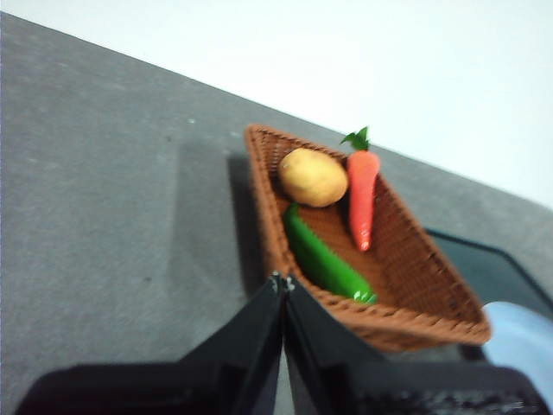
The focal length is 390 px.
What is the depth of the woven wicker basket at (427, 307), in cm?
32.5
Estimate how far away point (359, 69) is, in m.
0.781
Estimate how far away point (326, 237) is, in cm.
42.7
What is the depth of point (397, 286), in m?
0.393
